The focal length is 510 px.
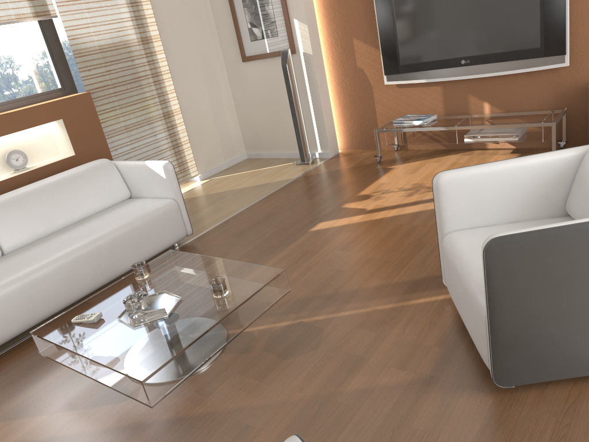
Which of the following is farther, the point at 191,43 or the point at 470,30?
the point at 191,43

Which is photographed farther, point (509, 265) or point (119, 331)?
point (119, 331)

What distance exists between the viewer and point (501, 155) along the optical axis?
442cm

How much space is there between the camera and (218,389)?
2253 millimetres

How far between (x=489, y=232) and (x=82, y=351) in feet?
6.09

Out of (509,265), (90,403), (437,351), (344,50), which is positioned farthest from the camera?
(344,50)

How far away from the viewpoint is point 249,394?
218 cm

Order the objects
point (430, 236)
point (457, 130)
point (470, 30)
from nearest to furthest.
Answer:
point (430, 236) → point (470, 30) → point (457, 130)

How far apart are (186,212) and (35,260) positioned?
3.65 feet

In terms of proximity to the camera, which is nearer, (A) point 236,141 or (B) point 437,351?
(B) point 437,351

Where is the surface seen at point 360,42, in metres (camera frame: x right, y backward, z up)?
(0.64, -4.99, 1.75)

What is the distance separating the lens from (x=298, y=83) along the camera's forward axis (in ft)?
17.5

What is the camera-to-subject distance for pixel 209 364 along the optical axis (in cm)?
243

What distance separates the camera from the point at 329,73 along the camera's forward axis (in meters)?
5.34

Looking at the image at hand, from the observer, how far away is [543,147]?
14.4 ft

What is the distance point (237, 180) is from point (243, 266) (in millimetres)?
2792

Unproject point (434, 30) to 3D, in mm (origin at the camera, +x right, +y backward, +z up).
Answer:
(1219, -4439, 1654)

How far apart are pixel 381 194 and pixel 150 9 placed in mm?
2922

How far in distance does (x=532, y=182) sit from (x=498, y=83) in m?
2.43

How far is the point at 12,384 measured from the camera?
2.62 metres

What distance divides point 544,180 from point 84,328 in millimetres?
2210

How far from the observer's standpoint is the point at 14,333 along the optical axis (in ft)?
9.64

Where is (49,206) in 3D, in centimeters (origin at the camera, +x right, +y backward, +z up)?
(-175, -364, 10)
